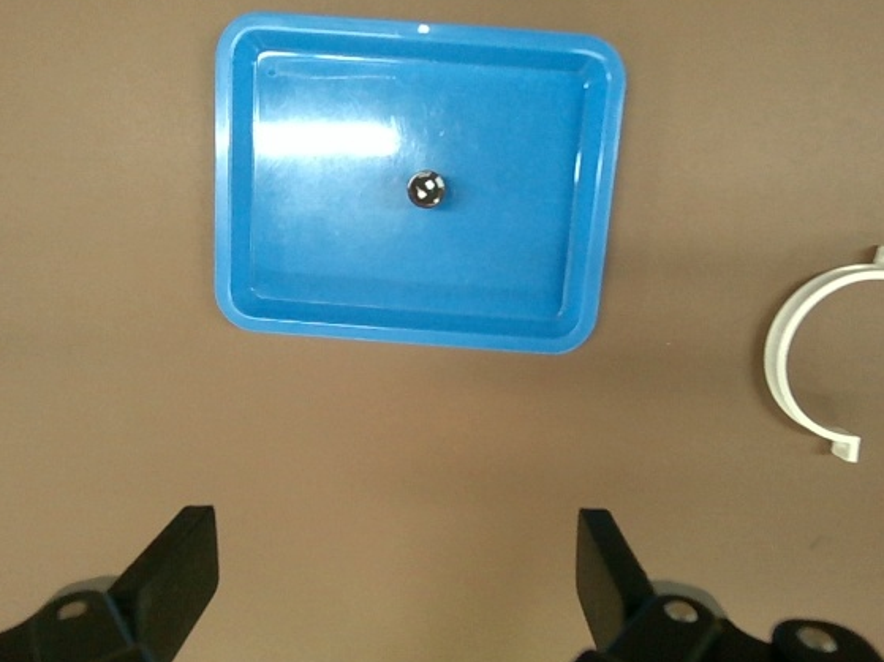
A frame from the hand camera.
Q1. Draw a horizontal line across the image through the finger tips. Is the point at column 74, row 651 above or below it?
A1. Below.

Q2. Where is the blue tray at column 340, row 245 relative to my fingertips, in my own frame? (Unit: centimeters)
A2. Left by 7.5 centimeters / up by 8.7 centimeters / forward by 39.4 centimeters.

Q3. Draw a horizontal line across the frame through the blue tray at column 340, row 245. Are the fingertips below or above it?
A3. Below.

